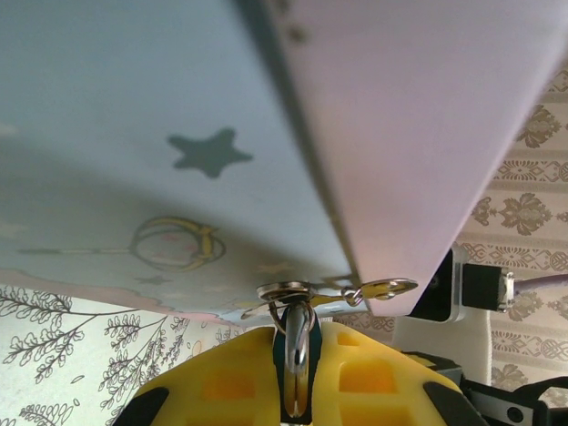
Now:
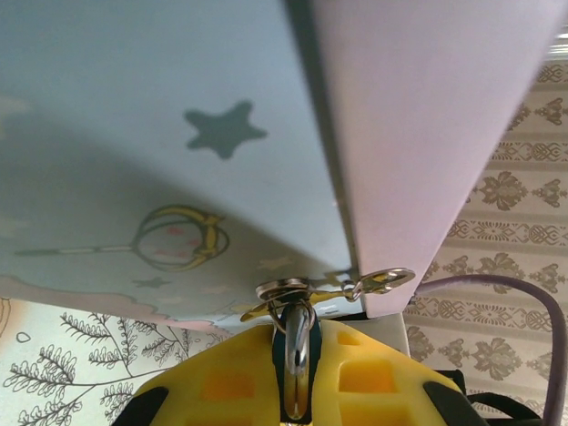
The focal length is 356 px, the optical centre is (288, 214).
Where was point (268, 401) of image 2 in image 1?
on the gripper
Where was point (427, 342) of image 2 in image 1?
hidden
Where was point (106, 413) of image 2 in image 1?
[112, 344]
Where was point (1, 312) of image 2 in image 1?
out of view
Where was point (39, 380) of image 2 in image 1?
[30, 305]
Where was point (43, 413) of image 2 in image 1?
[39, 340]
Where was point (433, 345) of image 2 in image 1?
hidden
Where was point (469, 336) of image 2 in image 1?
hidden
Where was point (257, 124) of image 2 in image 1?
moved
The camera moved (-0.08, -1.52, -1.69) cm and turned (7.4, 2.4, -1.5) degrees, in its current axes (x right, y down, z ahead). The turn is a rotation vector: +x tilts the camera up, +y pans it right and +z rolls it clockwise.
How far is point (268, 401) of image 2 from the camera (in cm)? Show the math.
In image 1: it moves with the camera, so can't triangulate
Depth ≈ 5.9 cm
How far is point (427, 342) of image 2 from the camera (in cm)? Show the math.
In image 1: hidden, so can't triangulate
Depth ≈ 61.1 cm
